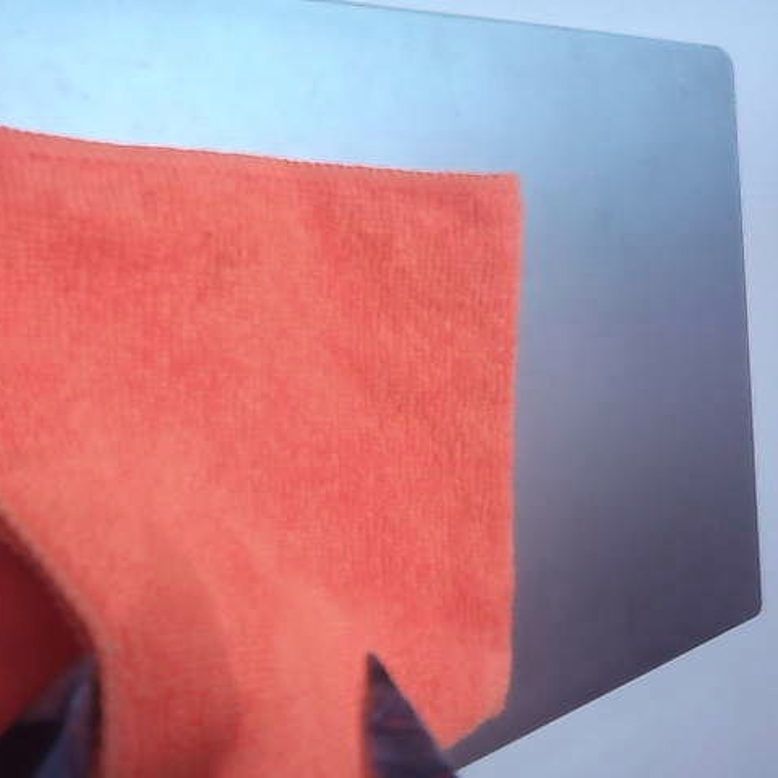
Input: How far does the TCP still need to travel forward to reach the level of the orange rag (inches)? Answer in a sentence.
Output: The orange rag is 3.1 inches ahead.
Input: Would you say the orange rag is left or right of the gripper? Answer in a sentence.
Output: For the orange rag, it's left.
